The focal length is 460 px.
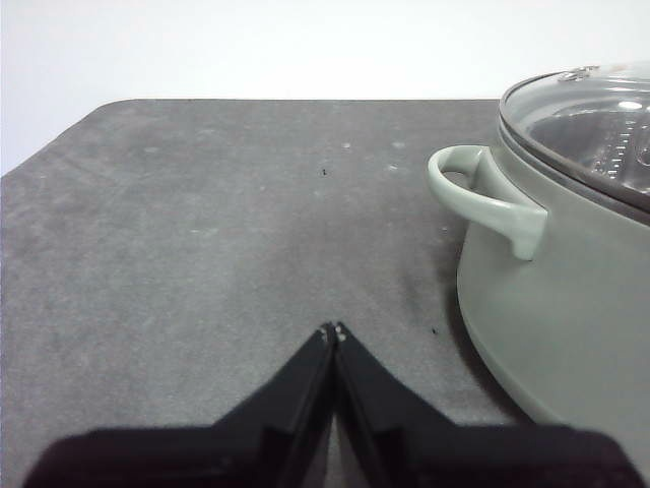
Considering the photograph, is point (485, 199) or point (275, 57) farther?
point (275, 57)

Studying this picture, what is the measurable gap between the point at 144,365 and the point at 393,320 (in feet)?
0.52

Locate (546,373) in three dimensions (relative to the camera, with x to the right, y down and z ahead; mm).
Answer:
(94, 57, 204)

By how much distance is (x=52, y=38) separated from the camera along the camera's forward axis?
2.301 ft

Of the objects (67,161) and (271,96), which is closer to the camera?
(67,161)

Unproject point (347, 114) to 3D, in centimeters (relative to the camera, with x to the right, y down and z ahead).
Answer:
(2.3, -19.4, 68.7)

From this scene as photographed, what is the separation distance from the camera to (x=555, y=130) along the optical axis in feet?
0.91

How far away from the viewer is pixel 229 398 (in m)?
0.26

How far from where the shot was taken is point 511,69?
0.74 meters

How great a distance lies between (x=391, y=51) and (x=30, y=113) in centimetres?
59.1

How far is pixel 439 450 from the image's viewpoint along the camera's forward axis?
0.05 metres

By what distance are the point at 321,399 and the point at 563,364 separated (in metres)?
0.14

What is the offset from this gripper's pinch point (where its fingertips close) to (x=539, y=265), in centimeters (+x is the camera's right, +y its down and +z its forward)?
(8.7, -1.8, 6.3)

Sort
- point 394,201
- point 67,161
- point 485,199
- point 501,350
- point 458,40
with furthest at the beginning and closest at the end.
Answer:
point 458,40 → point 67,161 → point 394,201 → point 501,350 → point 485,199

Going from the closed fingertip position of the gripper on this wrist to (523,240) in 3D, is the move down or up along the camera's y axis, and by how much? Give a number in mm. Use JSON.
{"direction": "up", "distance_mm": 29}

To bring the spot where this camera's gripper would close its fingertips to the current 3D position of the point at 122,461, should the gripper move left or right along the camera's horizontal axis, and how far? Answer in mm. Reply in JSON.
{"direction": "left", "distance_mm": 24}

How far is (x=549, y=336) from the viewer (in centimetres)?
19.9

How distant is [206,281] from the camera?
34.8 cm

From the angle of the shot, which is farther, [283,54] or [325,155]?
[283,54]

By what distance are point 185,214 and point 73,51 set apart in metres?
0.47

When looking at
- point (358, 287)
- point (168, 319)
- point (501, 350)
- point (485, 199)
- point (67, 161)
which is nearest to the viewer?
point (485, 199)

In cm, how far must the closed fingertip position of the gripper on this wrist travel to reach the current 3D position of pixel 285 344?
16.7

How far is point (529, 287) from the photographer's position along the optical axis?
0.20m

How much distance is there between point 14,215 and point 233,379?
308mm

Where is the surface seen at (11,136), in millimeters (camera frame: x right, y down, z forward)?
(-533, -179, 767)

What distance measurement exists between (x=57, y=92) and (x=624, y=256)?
0.83 meters

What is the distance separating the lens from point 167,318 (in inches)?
12.30
